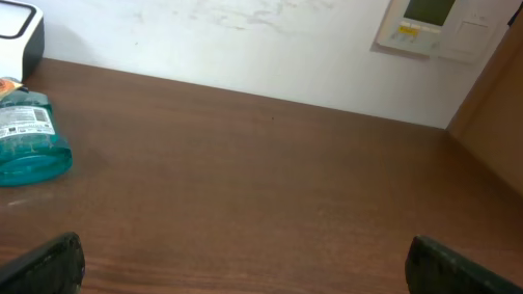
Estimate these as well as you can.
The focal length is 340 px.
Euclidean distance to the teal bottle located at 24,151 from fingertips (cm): 29.6
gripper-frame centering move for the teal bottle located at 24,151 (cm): 20.5 to the left, 7.7 down
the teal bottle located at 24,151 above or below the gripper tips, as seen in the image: above
